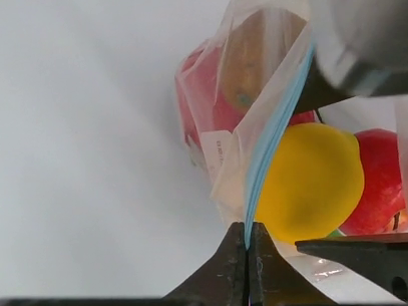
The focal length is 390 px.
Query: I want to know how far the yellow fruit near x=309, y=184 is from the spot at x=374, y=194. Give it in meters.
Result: 0.053 meters
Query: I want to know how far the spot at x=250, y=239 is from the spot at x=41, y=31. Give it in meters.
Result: 0.300 meters
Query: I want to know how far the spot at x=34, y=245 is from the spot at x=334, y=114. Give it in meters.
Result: 0.271 meters
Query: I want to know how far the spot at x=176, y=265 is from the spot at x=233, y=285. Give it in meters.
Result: 0.243 meters
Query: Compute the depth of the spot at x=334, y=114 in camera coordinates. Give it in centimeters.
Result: 32.6 centimeters
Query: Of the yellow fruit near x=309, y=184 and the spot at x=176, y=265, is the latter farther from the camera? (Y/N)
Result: Y
